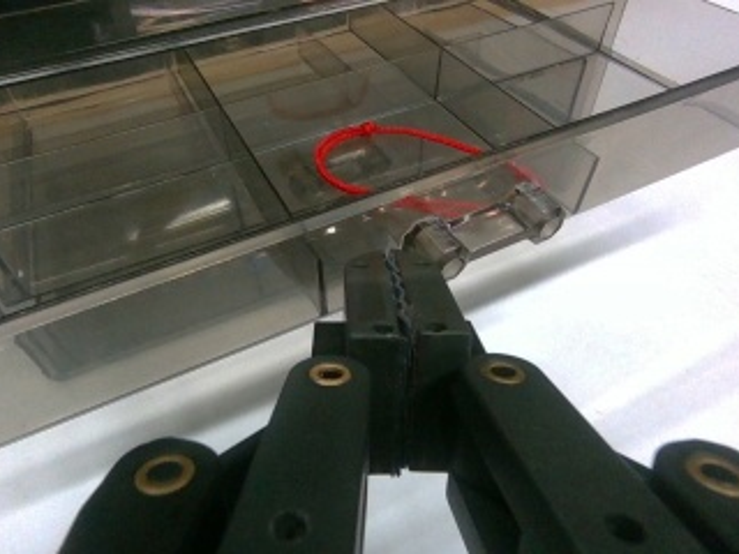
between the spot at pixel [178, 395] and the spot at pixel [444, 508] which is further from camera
My answer is the spot at pixel [178, 395].
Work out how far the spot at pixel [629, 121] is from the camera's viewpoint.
I'd say 11.9 cm.
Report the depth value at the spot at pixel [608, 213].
It's roughly 23.5 cm from the lens.
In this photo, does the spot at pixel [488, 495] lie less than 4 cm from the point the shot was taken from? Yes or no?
no
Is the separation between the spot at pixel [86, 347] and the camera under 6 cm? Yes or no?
no
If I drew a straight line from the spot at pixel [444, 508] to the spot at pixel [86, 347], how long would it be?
Approximately 10.8 cm.
